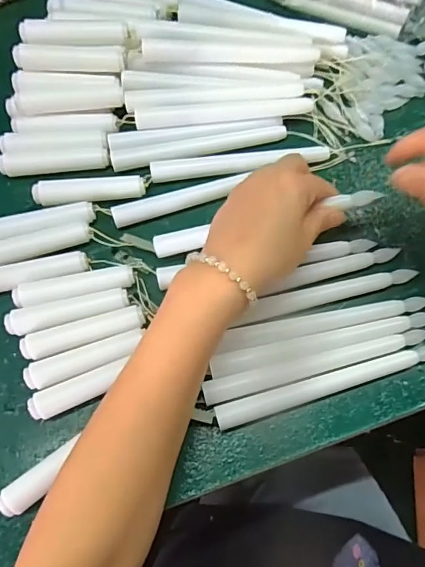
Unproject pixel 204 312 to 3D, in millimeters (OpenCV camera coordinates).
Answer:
(-4, 18, 261)

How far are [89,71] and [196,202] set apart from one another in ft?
0.464

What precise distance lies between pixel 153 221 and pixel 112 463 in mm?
206

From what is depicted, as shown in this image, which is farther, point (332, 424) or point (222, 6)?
point (222, 6)

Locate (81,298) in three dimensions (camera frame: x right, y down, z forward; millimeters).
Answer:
(-98, 12, 343)

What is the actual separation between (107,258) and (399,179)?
0.728 ft

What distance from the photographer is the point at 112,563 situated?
0.762 feet

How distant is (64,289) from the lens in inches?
13.54

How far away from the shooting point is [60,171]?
39.1cm

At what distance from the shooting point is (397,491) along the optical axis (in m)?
1.003

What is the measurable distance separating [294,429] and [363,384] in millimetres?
60

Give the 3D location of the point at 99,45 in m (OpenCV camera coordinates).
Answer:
(-0.094, -0.198, 0.403)

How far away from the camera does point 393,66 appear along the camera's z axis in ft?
1.379

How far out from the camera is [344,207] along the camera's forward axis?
1.081 feet

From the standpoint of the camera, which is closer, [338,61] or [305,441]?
[305,441]

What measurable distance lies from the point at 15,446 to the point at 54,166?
22.6 cm

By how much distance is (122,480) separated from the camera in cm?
23.1

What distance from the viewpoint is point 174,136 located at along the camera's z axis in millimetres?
397

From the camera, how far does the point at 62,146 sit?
393 mm

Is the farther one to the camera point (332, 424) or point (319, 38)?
point (319, 38)

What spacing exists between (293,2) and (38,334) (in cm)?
38.5
